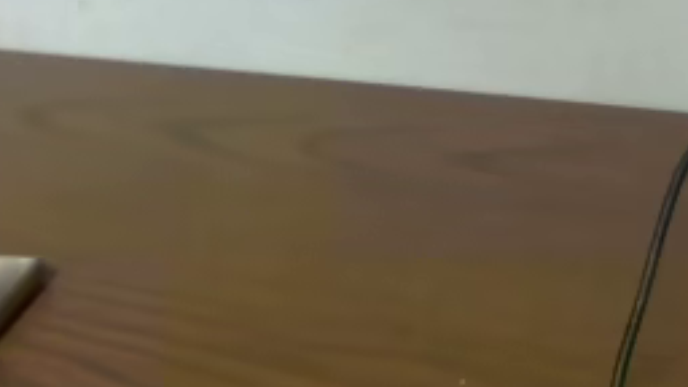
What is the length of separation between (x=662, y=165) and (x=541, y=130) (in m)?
0.089

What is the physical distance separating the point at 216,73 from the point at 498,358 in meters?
0.399

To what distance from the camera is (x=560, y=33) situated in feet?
1.948

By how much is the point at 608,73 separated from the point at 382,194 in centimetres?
20.0

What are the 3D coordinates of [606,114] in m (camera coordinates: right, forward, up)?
(0.184, 0.592, 0.056)

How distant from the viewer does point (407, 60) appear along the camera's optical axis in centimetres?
64.3

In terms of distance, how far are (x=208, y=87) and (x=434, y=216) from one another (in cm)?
26.0

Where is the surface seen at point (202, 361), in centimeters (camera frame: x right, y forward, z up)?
(-5.9, 39.7, -7.4)

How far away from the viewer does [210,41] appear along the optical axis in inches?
27.31

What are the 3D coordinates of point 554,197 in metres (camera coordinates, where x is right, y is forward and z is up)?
(0.123, 0.495, -0.002)

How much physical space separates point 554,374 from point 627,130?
0.257 m

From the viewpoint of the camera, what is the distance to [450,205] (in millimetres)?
498

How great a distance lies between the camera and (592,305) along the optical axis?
0.404 m

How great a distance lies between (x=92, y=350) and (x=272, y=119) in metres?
0.248

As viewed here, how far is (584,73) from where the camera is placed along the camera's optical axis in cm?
60.1

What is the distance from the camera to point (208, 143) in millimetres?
594

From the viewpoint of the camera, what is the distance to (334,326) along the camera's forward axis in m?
0.409

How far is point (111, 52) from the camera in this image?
0.730 meters
